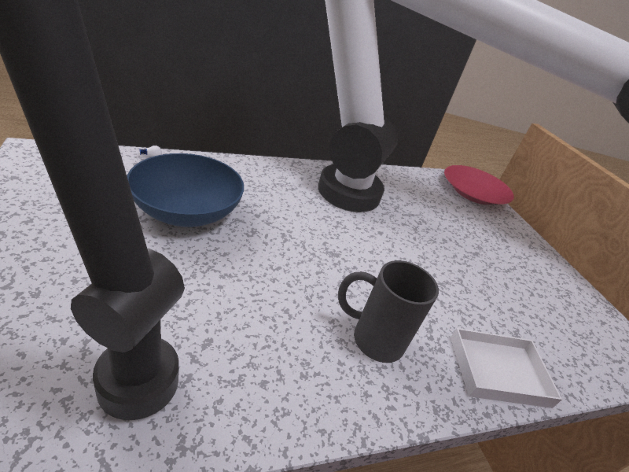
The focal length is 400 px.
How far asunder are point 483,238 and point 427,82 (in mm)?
496

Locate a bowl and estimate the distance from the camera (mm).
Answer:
(185, 189), 654 mm

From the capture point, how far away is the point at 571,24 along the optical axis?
0.534m

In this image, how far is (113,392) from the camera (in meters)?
0.349

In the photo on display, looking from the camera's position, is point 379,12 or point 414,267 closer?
point 414,267

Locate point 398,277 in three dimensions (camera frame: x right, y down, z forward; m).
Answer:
(0.100, 0.049, 0.481)

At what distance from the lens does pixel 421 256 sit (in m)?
0.662

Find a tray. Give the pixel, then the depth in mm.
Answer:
(503, 369), 508 mm

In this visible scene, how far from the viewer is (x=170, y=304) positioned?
0.322 metres

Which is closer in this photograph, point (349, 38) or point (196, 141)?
point (349, 38)

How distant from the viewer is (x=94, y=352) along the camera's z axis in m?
0.410

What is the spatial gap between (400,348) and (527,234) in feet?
1.596

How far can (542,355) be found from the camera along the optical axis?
546mm

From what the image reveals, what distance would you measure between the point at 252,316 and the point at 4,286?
277 mm

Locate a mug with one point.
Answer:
(388,311)

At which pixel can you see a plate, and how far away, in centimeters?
(478, 185), 91.9 centimeters

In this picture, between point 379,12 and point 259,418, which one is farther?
point 379,12

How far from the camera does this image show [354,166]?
67.6cm

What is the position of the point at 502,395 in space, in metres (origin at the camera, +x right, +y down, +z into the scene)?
(0.218, 0.185, 0.465)

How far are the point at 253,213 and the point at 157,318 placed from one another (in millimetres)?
357

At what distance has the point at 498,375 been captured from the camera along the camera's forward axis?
498 mm
